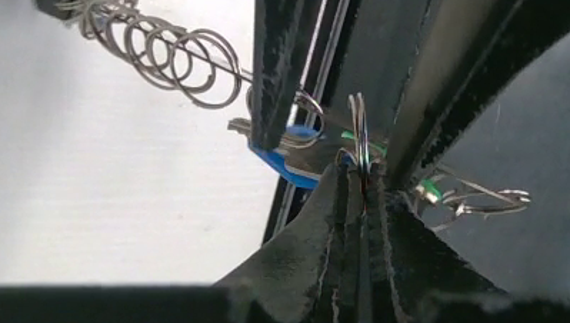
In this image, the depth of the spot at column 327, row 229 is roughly 10 cm.
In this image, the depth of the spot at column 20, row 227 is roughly 34 cm.
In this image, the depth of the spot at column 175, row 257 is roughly 39 cm.
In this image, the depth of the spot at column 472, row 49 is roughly 8 cm.
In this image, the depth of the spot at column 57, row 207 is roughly 34 cm.
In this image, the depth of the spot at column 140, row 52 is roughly 33 cm.
